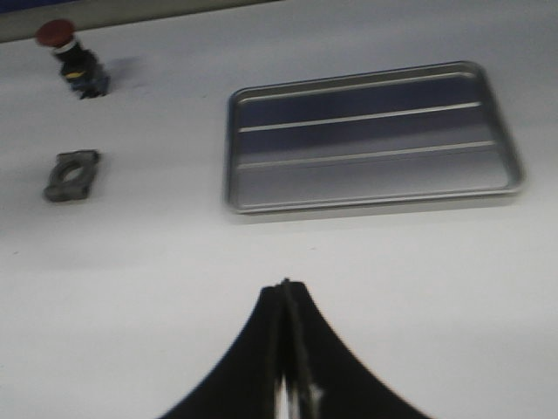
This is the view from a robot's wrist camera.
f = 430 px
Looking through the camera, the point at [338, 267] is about 12.5 inches away.
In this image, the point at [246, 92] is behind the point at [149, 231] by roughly 2.5 inches.
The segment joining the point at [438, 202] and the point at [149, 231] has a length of 9.2 inches.
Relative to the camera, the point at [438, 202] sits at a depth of 13.1 inches.
